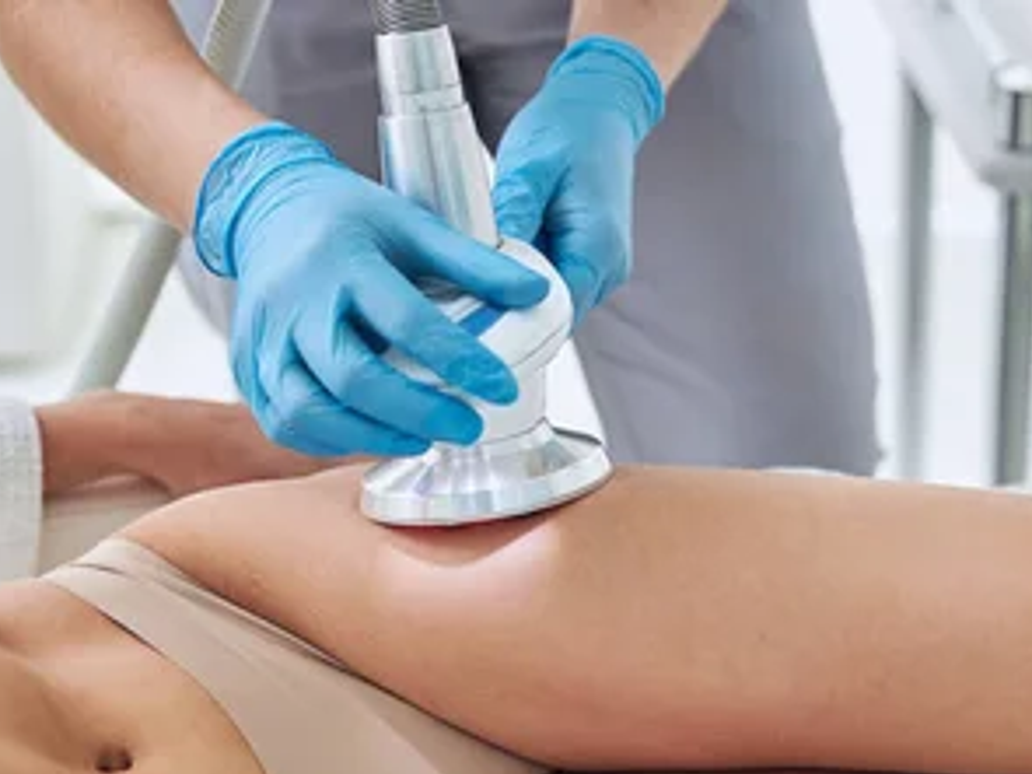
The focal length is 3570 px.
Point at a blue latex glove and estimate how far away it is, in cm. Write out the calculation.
Location: (348, 299)
Endpoints: (218, 155), (467, 443)
Size in the image = sqrt((467 - 218)**2 + (443 - 155)**2) = 381 px
Actual size ~ 15.2 cm
Depth = focal length * actual size / size in the image = 3570 * 15.2 / 381 = 142.4 cm
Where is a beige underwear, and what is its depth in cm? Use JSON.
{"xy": [330, 761], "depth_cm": 146.9}
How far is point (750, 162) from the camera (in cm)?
196.8
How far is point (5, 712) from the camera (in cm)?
143.0
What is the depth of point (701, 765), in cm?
147.9
